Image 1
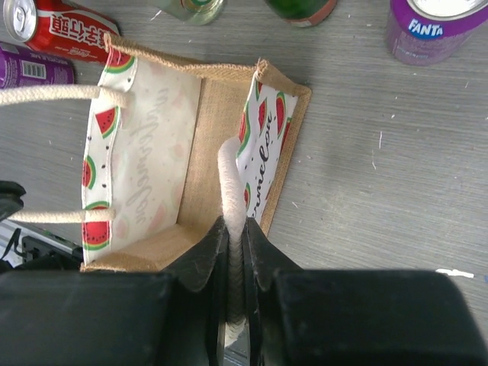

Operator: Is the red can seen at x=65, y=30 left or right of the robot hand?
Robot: Left
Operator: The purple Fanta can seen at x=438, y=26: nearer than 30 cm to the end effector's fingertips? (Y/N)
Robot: Y
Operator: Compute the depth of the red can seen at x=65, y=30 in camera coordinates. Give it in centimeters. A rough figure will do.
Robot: 33 cm
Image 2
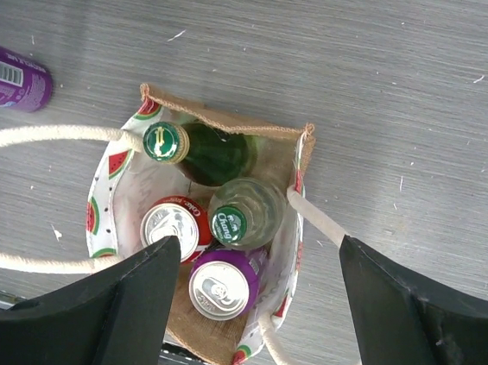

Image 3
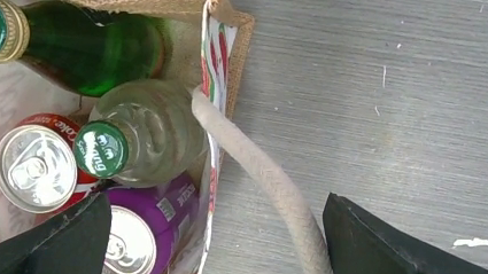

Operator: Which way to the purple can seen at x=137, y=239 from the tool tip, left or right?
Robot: Left
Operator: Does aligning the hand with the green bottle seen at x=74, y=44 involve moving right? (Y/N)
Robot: N
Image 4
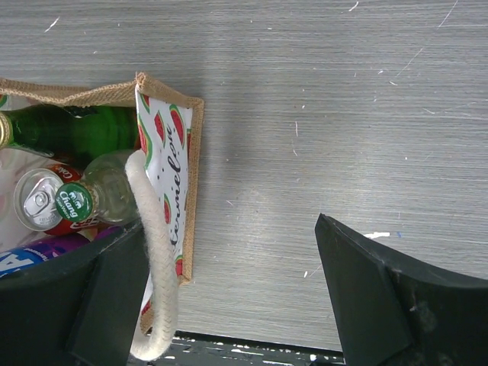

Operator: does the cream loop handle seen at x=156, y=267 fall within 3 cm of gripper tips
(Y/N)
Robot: N
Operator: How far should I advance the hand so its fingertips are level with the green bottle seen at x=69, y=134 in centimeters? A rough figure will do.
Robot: 10 cm
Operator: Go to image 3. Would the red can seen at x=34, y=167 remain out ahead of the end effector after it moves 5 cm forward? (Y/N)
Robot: Y
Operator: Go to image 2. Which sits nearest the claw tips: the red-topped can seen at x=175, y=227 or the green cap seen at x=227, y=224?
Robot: The green cap
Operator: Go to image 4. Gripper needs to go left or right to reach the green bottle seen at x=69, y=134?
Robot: Left
